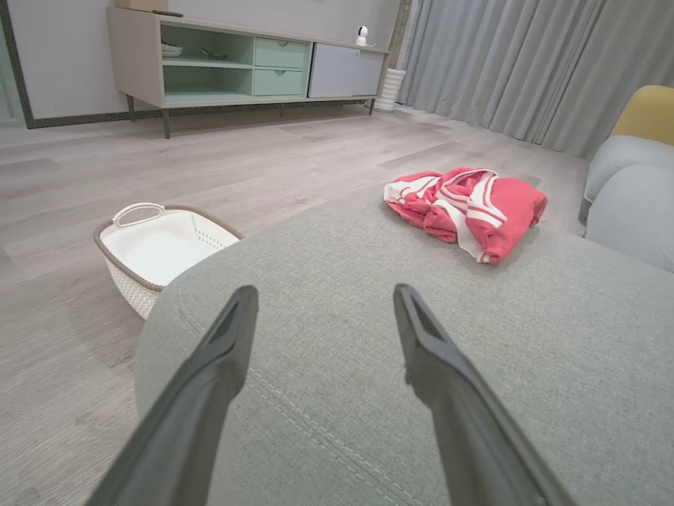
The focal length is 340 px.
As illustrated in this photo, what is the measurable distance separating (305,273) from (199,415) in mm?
246

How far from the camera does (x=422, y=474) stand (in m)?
0.19

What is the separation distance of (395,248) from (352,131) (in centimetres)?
220.5

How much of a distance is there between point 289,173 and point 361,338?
1.38 metres

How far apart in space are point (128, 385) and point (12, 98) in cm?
164.6

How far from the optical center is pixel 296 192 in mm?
1388

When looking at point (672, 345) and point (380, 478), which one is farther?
point (672, 345)

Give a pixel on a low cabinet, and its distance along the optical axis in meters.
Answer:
(246,64), 1.862 meters

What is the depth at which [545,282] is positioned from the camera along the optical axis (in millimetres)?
337

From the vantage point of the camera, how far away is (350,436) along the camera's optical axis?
0.682 ft

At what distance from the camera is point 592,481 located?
0.615ft

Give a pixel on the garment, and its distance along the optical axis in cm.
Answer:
(471,211), 35.1 cm

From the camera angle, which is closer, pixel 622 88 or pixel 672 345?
pixel 672 345

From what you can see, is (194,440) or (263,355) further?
(263,355)

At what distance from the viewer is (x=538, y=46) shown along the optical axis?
10.252 feet

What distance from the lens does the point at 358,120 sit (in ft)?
9.09

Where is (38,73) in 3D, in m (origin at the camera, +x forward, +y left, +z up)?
(1.395, 1.274, 0.770)

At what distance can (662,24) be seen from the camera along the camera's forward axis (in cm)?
262.5

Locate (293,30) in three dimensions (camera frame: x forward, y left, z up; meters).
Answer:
(2.383, 0.300, 1.526)
